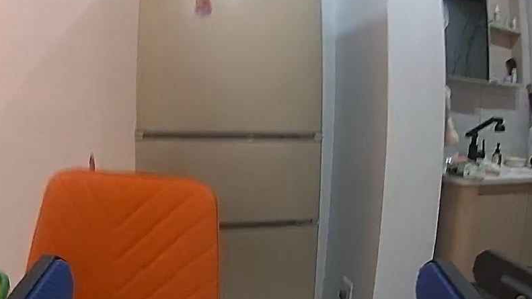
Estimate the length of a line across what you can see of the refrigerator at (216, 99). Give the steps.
Physical size ≈ 51.4 cm
Endpoints: (136, 99), (321, 101)
Size in pixels = √((321 − 136)² + (101 − 99)²) = 185 px
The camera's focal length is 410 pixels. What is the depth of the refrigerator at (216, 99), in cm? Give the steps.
Depth = focal length × physical size / size in pixels = 410 × 51.4 / 185 = 113.9 cm
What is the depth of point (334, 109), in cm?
171.3
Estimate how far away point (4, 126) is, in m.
1.492
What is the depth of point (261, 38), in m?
1.124
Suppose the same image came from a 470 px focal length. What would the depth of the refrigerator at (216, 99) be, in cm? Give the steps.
Depth = focal length × physical size / size in pixels = 470 × 51.4 / 185 = 130.6 cm
